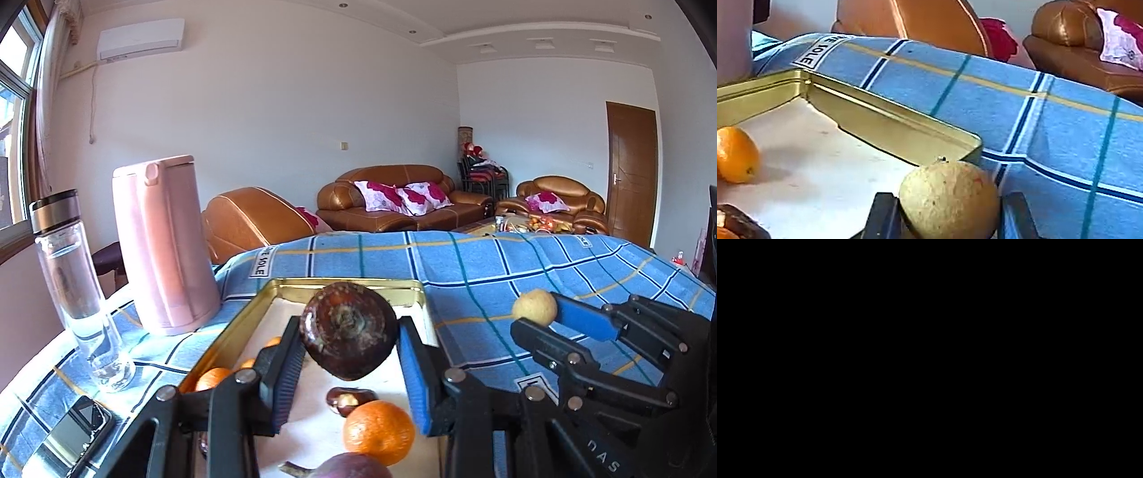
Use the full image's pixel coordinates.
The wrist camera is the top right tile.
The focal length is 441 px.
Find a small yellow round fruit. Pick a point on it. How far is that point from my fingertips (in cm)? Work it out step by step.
Where the fingertips would meet: at (948, 213), depth ≈ 12.9 cm
Small yellow round fruit: at (949, 205), depth ≈ 10.9 cm
Ahead = object depth − fingertip depth = 10.9 − 12.9 = -2.0 cm
Right of the fingertips ≈ 0.0 cm
Down from the fingertips ≈ -0.8 cm
Total distance = √(ahead² + right² + down²) = √((-2.0)² + 0.0² + (-0.8)²) = 2.2 cm
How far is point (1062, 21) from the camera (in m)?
2.525
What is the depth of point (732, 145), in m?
0.271
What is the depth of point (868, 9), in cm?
155.9
